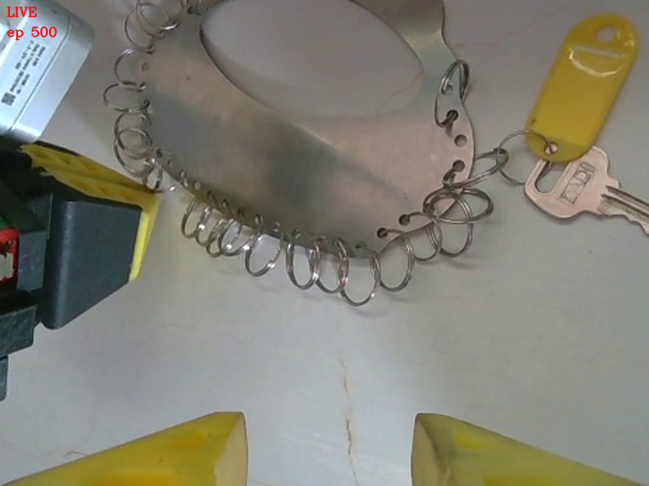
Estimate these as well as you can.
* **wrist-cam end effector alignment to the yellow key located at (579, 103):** right: 3.1 inches, up: 1.3 inches
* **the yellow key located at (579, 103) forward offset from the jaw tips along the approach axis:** 4.3 inches
